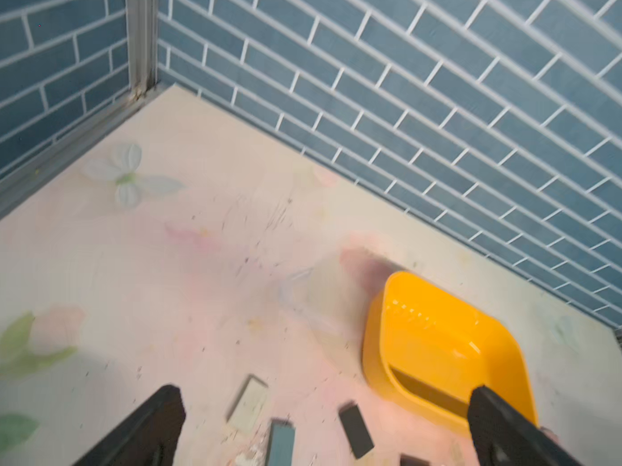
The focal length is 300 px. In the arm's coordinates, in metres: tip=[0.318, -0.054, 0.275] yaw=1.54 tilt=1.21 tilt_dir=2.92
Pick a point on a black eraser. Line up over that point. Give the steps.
Black eraser: at (357, 435)
Where the gripper would land: (198, 446)
Offset right in the picture: about 0.168 m
Offset up in the picture: about 0.014 m
Picture right, in the arm's axes = (cos(yaw), sin(yaw)) = (cos(1.54), sin(1.54)) = (0.031, 1.000)
Picture up, in the arm's axes = (-sin(yaw), cos(yaw)) = (-1.000, 0.031)
Move = offset right * picture right + offset up * picture up = 0.168 * (0.031, 1.000) + 0.014 * (-1.000, 0.031) = (-0.009, 0.168) m
New position = tip + move = (0.318, -0.054) + (-0.009, 0.168) = (0.309, 0.114) m
Length of the move = sqrt((-0.009)^2 + 0.168^2) = 0.168 m
Lined up to begin with (within 0.02 m)? 0.168 >= 0.02, so no
